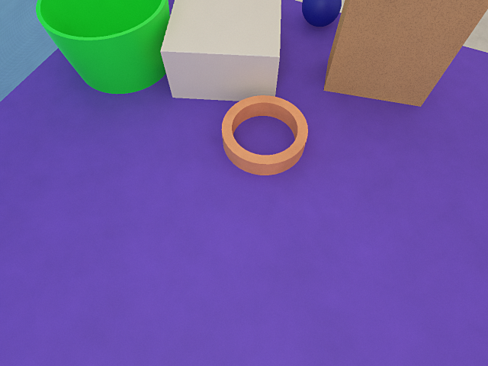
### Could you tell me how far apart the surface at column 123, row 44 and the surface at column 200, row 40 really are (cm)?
8.6

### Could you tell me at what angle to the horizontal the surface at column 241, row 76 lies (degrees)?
90

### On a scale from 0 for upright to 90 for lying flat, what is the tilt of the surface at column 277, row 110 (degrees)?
0

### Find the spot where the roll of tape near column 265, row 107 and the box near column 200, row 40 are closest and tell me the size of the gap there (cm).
1.0

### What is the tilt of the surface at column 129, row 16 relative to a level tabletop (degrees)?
82

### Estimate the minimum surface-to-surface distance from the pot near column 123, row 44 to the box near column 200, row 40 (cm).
0.4

